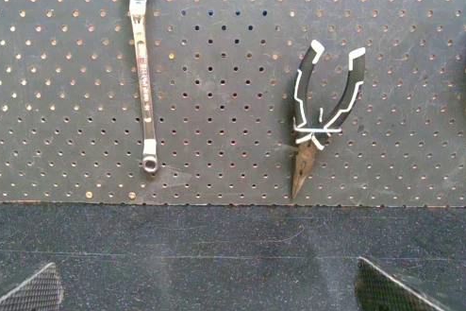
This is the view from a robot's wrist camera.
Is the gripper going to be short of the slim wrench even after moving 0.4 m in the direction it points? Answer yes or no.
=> No.
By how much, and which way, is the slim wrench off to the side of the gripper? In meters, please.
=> 0.068 m left.
